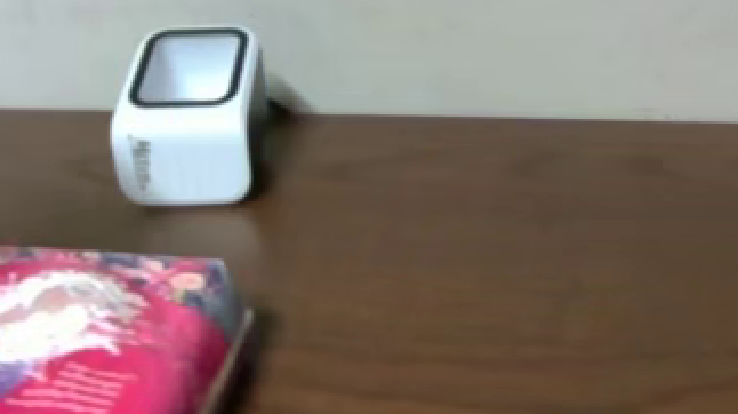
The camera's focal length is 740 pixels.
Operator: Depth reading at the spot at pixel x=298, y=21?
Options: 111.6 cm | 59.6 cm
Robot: 59.6 cm
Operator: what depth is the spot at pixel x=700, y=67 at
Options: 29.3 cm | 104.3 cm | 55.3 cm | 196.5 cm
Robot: 55.3 cm
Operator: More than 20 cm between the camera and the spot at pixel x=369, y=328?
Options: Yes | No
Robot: Yes
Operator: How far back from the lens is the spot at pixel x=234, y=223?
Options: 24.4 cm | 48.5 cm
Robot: 48.5 cm
